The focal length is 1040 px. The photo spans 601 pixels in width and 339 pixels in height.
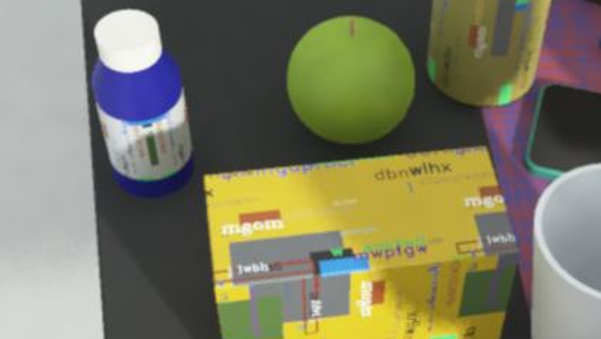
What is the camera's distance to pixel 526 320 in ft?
1.71

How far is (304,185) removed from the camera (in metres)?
0.47

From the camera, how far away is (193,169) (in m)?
0.59

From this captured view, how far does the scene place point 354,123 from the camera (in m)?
0.57

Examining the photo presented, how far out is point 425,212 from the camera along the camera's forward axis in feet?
1.52

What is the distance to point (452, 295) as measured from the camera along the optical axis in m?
0.47

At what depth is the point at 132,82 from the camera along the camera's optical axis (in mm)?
524

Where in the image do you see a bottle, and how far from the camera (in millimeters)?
[141, 107], 529 millimeters

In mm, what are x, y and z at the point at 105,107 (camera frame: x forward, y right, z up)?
(536, -97, 30)

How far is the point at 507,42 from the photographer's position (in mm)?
579
